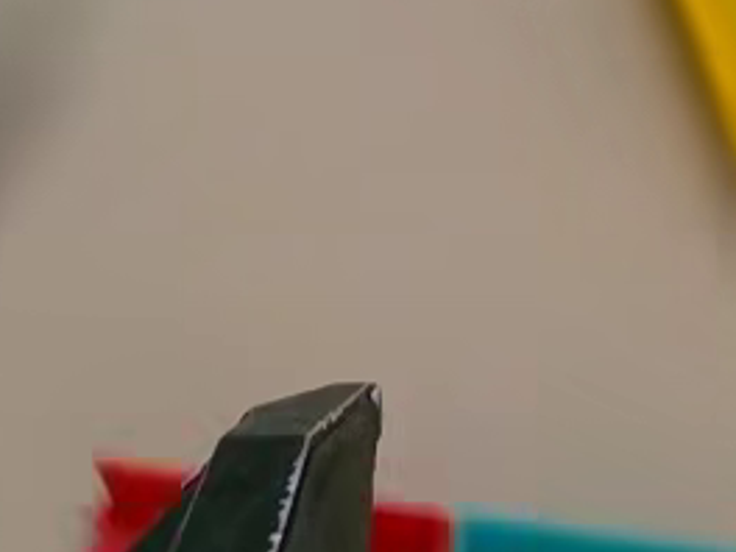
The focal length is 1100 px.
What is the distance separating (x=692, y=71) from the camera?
12.46 inches

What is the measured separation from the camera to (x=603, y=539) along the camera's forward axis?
226mm

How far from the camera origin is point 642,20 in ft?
1.07

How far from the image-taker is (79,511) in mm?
243

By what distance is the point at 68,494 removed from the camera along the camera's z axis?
0.24 metres
